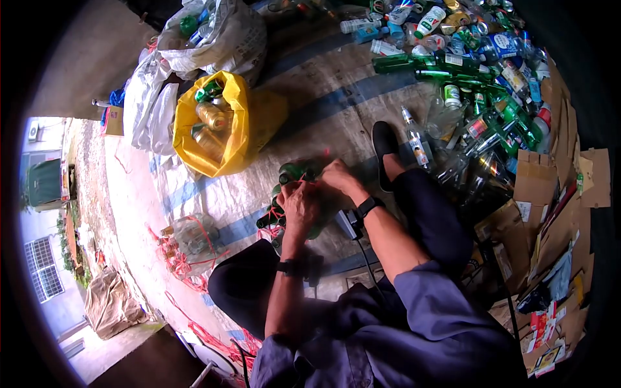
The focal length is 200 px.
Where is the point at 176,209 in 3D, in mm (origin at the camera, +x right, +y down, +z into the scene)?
(-803, 85, 871)

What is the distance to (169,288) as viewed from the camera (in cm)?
98.8

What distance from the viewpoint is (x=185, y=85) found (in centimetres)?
77.9

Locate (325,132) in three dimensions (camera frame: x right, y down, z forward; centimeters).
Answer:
(0.5, -23.5, 73.3)

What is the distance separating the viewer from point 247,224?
80.7cm

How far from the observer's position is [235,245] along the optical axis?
2.726 feet

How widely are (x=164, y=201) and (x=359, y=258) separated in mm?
1085

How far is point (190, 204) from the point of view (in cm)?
85.2

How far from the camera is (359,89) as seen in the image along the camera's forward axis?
700 millimetres

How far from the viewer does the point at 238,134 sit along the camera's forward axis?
544 mm

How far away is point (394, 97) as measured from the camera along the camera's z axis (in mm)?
685

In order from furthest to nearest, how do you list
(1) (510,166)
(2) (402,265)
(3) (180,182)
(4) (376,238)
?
(3) (180,182) > (1) (510,166) > (4) (376,238) > (2) (402,265)

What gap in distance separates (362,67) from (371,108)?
199 millimetres

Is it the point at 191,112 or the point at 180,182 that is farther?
the point at 180,182

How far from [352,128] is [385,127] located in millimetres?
126

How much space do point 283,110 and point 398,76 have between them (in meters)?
0.49

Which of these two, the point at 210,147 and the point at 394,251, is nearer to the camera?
the point at 394,251

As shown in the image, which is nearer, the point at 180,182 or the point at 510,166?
the point at 510,166

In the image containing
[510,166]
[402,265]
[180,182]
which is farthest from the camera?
[180,182]

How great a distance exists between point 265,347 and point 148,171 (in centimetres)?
127.8

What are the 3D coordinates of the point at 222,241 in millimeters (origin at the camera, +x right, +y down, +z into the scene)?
(-486, 226, 852)

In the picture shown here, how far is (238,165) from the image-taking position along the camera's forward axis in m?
0.57

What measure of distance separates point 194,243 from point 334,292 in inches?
24.98
